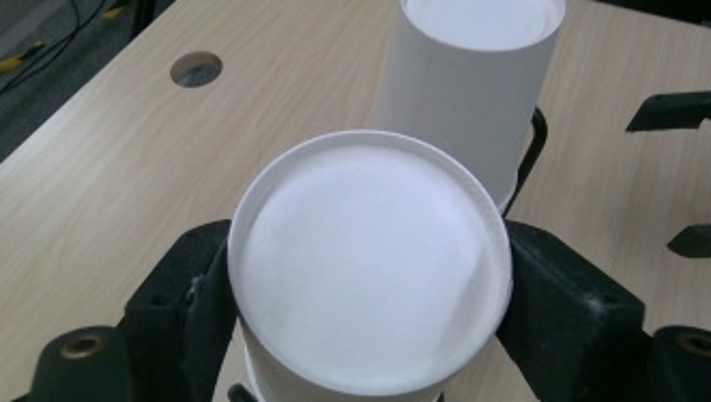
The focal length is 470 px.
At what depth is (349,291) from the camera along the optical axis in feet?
0.28

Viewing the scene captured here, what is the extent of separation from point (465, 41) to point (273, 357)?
0.11 metres

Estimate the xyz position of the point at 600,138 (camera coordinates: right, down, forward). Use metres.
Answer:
(0.192, -0.049, 0.386)

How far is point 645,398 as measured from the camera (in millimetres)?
68

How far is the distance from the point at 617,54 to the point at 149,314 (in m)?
0.48

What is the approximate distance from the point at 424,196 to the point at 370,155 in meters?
0.01

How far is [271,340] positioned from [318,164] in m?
0.04

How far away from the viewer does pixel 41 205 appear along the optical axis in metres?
0.35

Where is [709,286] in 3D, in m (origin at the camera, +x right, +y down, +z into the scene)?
(0.230, 0.057, 0.319)

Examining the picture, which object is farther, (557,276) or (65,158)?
(65,158)

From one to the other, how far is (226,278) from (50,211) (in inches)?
13.19

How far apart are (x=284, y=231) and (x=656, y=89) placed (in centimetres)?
43.4

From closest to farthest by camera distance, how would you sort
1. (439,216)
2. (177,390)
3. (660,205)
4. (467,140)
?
(177,390) < (439,216) < (467,140) < (660,205)

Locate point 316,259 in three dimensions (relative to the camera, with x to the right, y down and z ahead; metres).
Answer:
(-0.007, 0.011, 0.086)

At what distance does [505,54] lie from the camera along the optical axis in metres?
0.15

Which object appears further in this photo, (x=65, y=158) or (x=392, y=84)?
(x=65, y=158)

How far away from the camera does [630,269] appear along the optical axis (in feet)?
1.07

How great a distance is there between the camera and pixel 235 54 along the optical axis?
443 millimetres

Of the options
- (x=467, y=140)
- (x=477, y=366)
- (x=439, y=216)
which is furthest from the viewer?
(x=477, y=366)

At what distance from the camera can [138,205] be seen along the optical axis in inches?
13.74

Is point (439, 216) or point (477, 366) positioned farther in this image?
point (477, 366)

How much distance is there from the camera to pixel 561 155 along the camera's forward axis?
378 mm

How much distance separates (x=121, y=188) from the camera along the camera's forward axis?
14.10 inches
